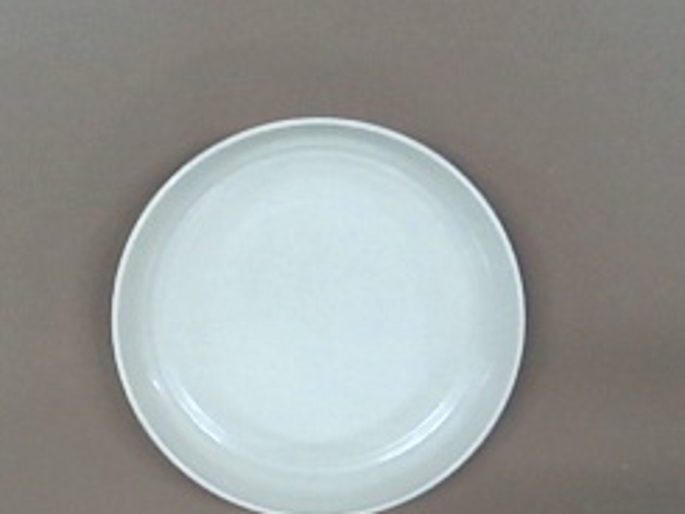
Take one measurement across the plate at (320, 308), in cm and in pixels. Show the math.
Physical size ≈ 19.8 cm
Edge pixels: (113, 318), (524, 318)
Size in pixels = 524 − 113 = 411 px
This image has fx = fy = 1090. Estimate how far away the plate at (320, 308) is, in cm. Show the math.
Depth = focal length × physical size ÷ size in pixels = 1090 × 19.8 ÷ 411 = 52.5 cm
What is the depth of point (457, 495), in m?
0.570
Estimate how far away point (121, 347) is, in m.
0.526
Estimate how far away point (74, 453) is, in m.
0.566
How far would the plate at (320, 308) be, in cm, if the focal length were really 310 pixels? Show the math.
Depth = focal length × physical size ÷ size in pixels = 310 × 19.8 ÷ 411 = 14.9 cm
